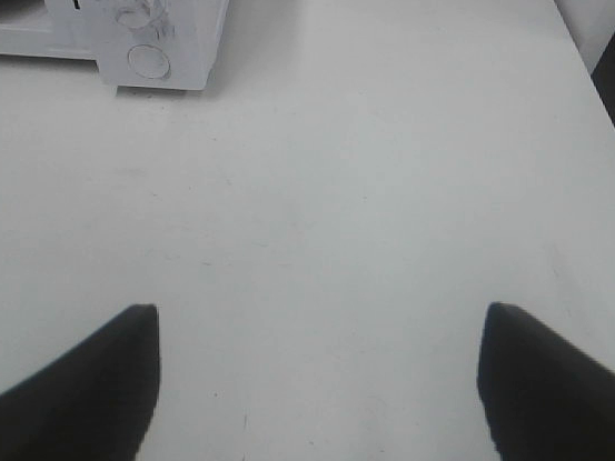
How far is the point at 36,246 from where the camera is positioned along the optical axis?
41.6cm

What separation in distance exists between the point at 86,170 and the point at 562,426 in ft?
1.449

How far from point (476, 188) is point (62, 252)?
0.326 m

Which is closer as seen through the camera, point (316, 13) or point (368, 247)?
point (368, 247)

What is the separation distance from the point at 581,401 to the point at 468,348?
30.1 centimetres

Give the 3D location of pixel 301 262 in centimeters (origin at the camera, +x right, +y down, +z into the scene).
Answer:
(-0.4, 2.4, 41.0)

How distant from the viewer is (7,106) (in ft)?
1.657

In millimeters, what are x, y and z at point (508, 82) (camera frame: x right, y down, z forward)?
(203, -149, 551)

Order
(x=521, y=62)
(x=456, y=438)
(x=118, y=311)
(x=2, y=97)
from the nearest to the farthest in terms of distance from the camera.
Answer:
1. (x=456, y=438)
2. (x=118, y=311)
3. (x=2, y=97)
4. (x=521, y=62)

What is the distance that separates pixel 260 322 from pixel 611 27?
0.494m

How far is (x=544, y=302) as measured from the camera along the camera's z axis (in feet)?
1.294

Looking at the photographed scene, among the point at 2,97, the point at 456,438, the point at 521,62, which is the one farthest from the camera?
the point at 521,62

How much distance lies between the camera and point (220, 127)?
498 mm

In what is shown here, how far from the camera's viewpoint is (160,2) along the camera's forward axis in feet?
1.424

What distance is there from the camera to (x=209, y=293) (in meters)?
0.394

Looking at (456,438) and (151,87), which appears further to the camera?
(151,87)

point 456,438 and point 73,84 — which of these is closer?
point 456,438

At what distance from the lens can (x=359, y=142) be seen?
0.489 m

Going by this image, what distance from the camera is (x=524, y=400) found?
0.101 m

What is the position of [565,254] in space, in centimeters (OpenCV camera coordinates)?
(19.6, 1.8, 42.1)

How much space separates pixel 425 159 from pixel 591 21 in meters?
0.277

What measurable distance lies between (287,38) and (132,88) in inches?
6.66

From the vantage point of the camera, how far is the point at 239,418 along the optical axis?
1.122 ft
